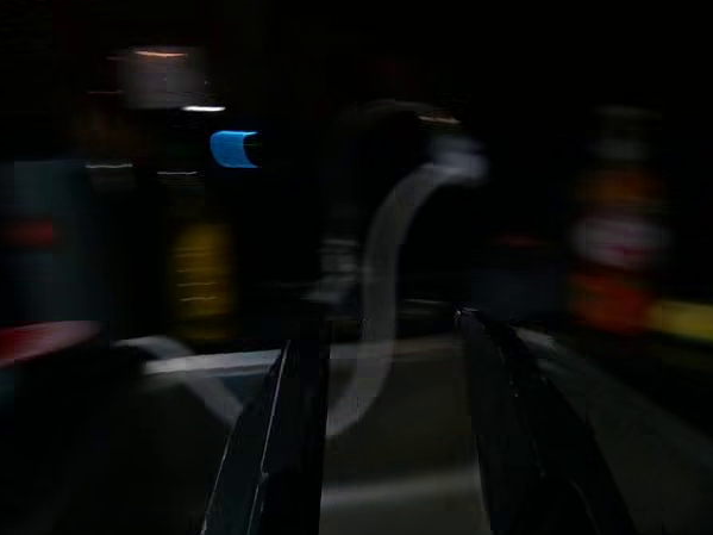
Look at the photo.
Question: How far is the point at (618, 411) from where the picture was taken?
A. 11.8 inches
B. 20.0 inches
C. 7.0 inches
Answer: B.

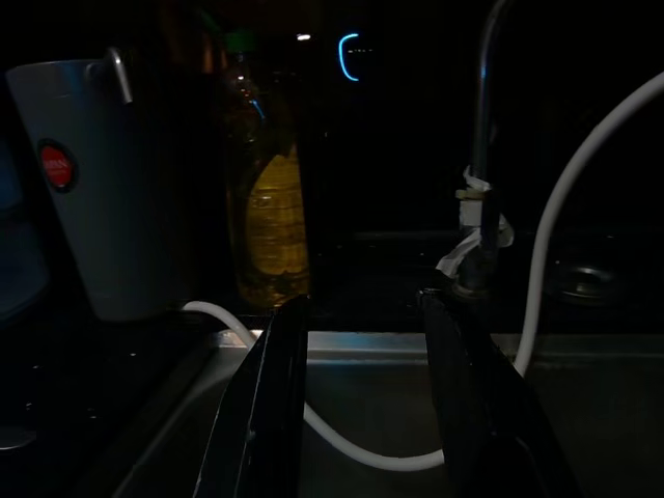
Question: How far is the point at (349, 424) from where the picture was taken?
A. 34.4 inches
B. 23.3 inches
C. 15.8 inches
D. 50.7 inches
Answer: C.

